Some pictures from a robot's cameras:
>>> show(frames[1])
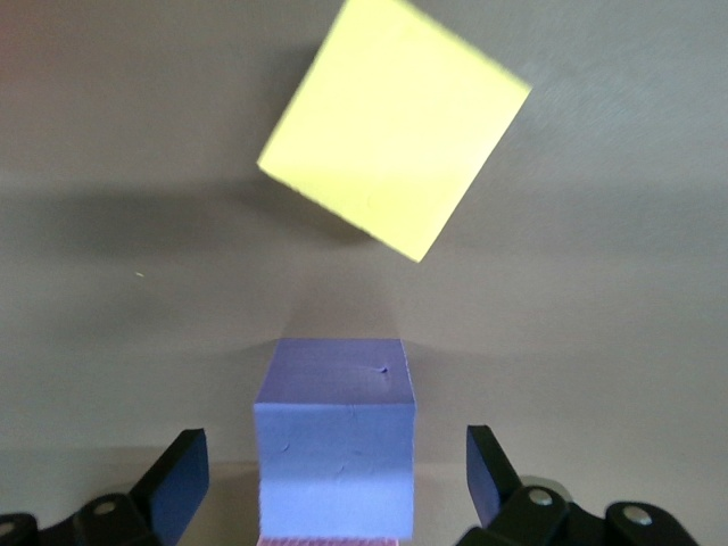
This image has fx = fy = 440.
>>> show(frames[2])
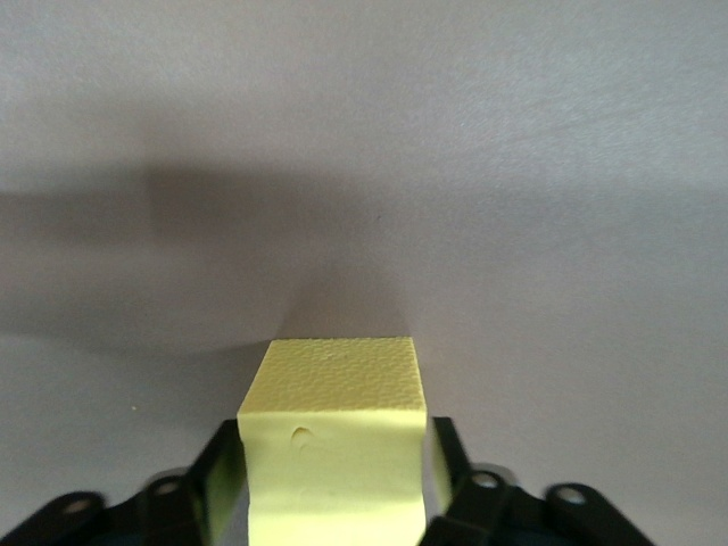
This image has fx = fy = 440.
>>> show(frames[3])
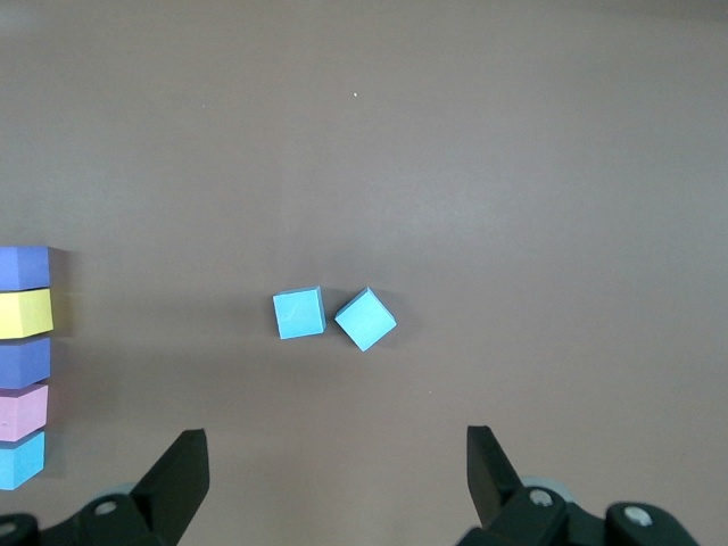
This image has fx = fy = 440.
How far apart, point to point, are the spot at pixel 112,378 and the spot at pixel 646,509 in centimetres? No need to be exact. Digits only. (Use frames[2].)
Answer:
26
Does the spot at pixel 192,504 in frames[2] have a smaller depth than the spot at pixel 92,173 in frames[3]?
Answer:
yes
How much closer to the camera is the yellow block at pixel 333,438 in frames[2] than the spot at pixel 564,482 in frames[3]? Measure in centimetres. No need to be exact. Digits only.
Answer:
54
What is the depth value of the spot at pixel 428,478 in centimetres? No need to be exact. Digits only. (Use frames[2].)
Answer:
21
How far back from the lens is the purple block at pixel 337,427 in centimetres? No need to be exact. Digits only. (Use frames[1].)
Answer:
16
